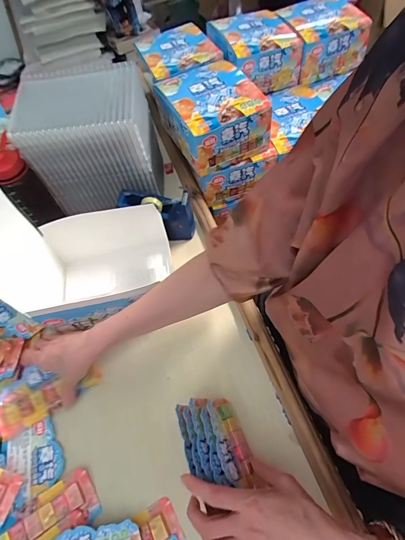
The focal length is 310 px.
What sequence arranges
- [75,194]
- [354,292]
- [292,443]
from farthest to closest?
1. [75,194]
2. [292,443]
3. [354,292]

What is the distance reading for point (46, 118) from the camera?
62.2 cm

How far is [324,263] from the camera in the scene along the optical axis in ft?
0.875

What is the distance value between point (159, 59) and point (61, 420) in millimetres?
706

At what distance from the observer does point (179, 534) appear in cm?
36.7

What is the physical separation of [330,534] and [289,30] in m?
0.876

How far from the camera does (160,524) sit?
0.367 metres

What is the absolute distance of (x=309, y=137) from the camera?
262 millimetres

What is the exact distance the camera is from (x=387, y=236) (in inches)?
7.97

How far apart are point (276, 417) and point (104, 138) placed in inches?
19.39

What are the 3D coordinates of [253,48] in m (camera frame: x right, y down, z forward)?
(0.105, -0.452, 0.655)

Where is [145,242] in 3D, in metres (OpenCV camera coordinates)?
(-0.105, -0.051, 0.586)

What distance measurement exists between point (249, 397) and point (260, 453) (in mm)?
75

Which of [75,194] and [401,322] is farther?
[75,194]

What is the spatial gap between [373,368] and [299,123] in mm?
552

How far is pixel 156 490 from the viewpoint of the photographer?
398mm

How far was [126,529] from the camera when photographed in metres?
0.362

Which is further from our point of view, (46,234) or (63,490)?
(46,234)

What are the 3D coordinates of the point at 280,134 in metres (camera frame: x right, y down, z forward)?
(0.157, -0.272, 0.637)

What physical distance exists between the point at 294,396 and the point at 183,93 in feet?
1.778

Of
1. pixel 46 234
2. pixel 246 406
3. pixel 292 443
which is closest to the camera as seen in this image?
pixel 292 443

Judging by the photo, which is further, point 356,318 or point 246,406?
point 246,406

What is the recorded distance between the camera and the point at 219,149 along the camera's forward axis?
568 mm
